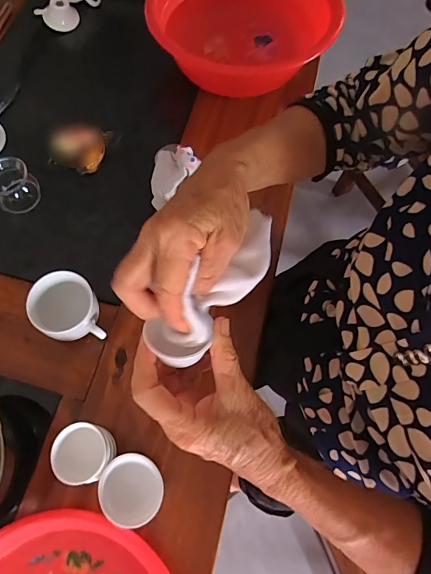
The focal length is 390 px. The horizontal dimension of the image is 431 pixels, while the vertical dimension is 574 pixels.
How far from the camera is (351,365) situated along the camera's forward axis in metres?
0.318

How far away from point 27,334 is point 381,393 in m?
0.411

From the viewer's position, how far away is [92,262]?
0.516 m

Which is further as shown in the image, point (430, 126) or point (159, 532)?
point (159, 532)

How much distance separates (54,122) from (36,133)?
35 mm

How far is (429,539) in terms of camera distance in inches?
11.11

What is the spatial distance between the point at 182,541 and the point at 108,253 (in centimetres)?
35.1

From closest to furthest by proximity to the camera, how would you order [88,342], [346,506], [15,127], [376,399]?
[346,506], [376,399], [88,342], [15,127]

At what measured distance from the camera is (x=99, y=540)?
0.414 metres

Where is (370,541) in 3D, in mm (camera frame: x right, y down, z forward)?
(100, 166, 273)

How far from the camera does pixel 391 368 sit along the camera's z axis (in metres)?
0.309

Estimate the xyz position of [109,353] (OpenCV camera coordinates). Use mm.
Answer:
(-136, 84, 489)

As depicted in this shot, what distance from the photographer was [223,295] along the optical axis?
0.943ft

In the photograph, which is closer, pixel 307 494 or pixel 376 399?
pixel 307 494

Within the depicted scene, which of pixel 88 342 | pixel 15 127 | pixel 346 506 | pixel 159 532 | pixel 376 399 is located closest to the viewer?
pixel 346 506

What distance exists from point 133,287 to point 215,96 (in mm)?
489

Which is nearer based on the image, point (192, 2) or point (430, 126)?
point (430, 126)

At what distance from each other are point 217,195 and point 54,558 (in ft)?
1.354

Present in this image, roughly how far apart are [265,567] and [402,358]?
3.319 ft

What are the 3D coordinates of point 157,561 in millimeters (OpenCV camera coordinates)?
(-61, 281, 411)

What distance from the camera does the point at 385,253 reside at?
30.0 cm

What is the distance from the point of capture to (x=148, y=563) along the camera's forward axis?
411 mm

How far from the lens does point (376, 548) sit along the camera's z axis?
274 millimetres
